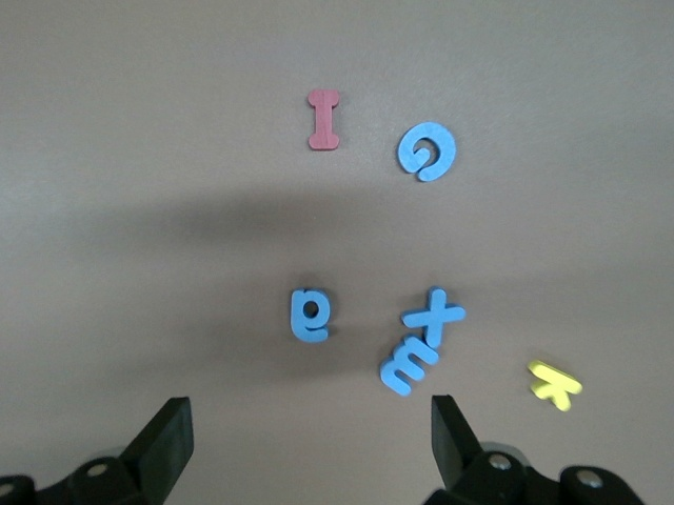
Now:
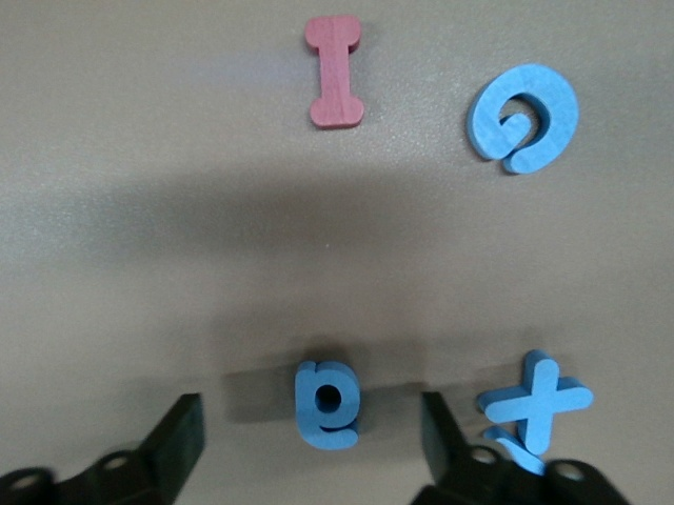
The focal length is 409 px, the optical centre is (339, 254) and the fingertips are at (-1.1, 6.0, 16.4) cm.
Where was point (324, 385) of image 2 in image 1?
[308, 301]
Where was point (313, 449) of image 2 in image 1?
[300, 342]
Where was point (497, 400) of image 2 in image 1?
[410, 313]
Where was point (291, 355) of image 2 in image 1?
[289, 283]
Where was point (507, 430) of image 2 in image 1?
[416, 332]
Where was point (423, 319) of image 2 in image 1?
[369, 266]
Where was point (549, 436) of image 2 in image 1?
[440, 336]
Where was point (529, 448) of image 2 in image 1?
[429, 344]
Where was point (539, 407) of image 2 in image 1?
[434, 318]
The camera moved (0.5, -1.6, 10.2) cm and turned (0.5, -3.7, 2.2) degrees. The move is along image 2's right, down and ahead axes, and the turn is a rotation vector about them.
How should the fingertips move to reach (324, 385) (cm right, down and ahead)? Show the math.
Match in image 1: (308, 301)
Lens distortion: small
Without the rotation = (308, 301) rotated by (-0.5, 3.7, -2.2) degrees = (336, 305)
Shift in y = 305 - 385 = -80 px
Pixels from centre = 305 - 254 = 51 px
Depth = (focal length * move down - pixels from centre * move ahead) / shift = (409 * (-1.6) - 51 * 10.2) / (-80) = (-654.4 - 520.2) / (-80) = -1174.6 / (-80) = 14.7 cm
Right of the camera = (x - centre x) * depth / focal length = (324 - 339) * 14.7 / 409 = -0.5 cm
Down from the camera = (y - centre y) * depth / focal length = (385 - 254) * 14.7 / 409 = 4.7 cm
Offset = (right, down, depth) - fingertips = (-0.5, 4.7, 14.7) - (-1.1, 6.0, 16.4) = (0.6, -1.3, -1.7) cm
Would the fingertips close on that exact spot? maybe
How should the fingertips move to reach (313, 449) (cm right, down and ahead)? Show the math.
Match in image 1: (300, 342)
Lens distortion: small
Without the rotation = (300, 342) rotated by (-0.5, 3.7, -2.2) degrees = (330, 346)
Shift in y = 346 - 449 = -103 px
Pixels from centre = 346 - 254 = 92 px
Depth = (focal length * move down - pixels from centre * move ahead) / shift = (409 * (-1.6) - 92 * 10.2) / (-103) = (-654.4 - 938.4) / (-103) = -1592.8 / (-103) = 15.5 cm
Right of the camera = (x - centre x) * depth / focal length = (313 - 339) * 15.5 / 409 = -1.0 cm
Down from the camera = (y - centre y) * depth / focal length = (449 - 254) * 15.5 / 409 = 7.4 cm
Offset = (right, down, depth) - fingertips = (-1.0, 7.4, 15.5) - (-1.1, 6.0, 16.4) = (0.1, 1.4, -0.9) cm
Would the fingertips close on that exact spot? maybe
